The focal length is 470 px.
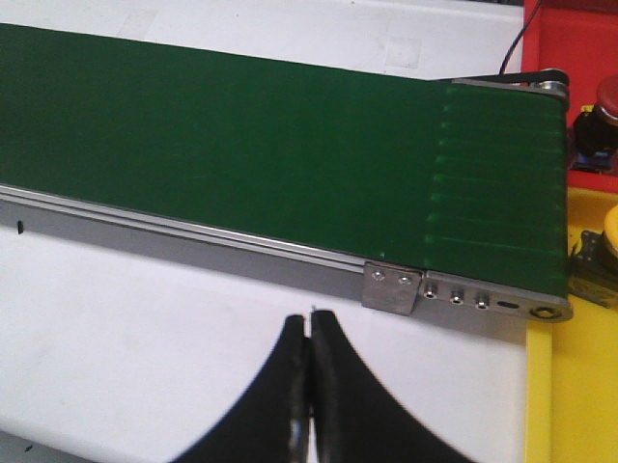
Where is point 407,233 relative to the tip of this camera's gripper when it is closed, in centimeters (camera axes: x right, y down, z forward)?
(5.6, -2.4, 16.4)

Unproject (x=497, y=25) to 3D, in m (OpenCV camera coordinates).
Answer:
(0.187, -0.190, 0.468)

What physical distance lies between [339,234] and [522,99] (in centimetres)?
16.1

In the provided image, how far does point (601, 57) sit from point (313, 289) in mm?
340

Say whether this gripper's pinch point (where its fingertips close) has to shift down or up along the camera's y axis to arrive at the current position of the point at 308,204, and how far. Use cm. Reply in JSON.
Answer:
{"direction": "up", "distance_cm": 4.2}

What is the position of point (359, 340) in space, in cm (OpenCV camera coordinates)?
(3.6, 8.2, 32.4)

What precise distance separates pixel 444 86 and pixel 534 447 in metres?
0.231

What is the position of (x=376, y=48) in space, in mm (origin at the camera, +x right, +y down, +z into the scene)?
(68, -167, 464)

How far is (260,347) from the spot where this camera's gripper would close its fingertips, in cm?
21.9

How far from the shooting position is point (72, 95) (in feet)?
1.177

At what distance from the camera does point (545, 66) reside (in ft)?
1.418

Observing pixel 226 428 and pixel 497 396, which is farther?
pixel 497 396

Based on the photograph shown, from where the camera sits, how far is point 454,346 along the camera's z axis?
1.043 ft

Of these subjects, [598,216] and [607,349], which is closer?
[607,349]

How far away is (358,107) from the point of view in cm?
33.1

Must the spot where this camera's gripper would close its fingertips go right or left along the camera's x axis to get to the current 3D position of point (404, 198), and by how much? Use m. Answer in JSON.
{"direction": "right", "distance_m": 0.057}

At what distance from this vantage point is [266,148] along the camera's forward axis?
319 mm

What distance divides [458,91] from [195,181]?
0.190 m

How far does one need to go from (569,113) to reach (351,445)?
42.2 cm

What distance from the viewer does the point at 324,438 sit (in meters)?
0.073

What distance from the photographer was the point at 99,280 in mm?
361

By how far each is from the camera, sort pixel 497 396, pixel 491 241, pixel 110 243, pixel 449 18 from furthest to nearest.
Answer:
pixel 449 18 → pixel 110 243 → pixel 497 396 → pixel 491 241

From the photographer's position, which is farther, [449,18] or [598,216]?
[449,18]

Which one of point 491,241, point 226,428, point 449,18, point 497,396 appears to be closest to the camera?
point 226,428

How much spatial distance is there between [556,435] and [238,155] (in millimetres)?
261

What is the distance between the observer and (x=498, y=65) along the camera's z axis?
1.448 feet

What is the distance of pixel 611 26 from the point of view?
452mm
